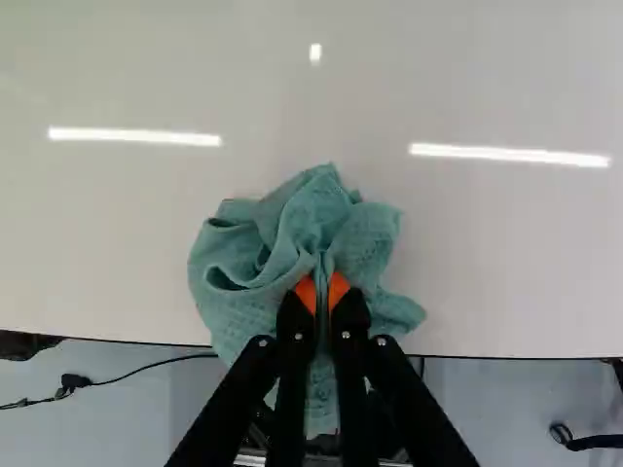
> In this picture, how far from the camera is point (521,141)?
The depth at point (521,141) is 20.8 centimeters.
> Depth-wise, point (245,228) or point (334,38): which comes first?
In the depth comparison of point (245,228) and point (334,38), the closer one is point (245,228).
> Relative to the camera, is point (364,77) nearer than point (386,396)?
no
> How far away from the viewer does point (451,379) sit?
Point (451,379) is at a depth of 93.8 centimeters.
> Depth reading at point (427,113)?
The distance from the camera to point (427,113) comes out to 21.2 centimeters.
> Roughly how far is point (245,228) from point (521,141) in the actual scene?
The straight-line distance between point (245,228) and point (521,141) is 25.7 centimeters.
